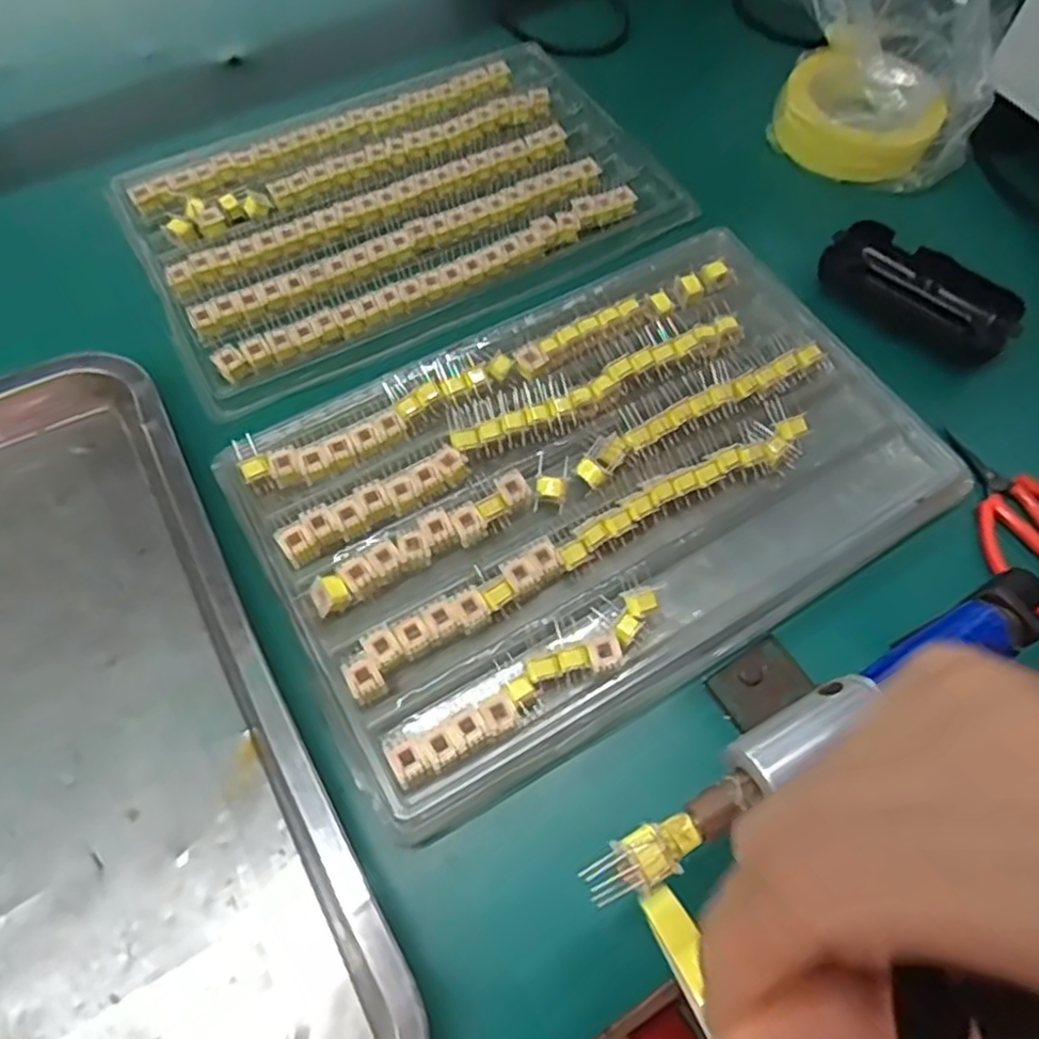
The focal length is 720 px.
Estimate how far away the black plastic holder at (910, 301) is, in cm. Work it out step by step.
Edges: (827, 246), (1009, 341)
Physical size ≈ 12.3 cm
Apparent size = √((1009 - 827)² + (341 - 246)²) = 205 px
Depth = focal length · physical size / apparent size = 720 · 12.3 / 205 = 43.2 cm
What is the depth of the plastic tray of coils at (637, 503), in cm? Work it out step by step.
Edges: (336, 746), (910, 407)
Physical size ≈ 32.8 cm
Apparent size = √((910 - 336)² + (746 - 407)²) = 667 px
Depth = focal length · physical size / apparent size = 720 · 32.8 / 667 = 35.4 cm
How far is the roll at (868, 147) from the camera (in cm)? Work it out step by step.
Edges: (780, 90), (925, 153)
Physical size ≈ 11.0 cm
Apparent size = √((925 - 780)² + (153 - 90)²) = 158 px
Depth = focal length · physical size / apparent size = 720 · 11.0 / 158 = 50.1 cm
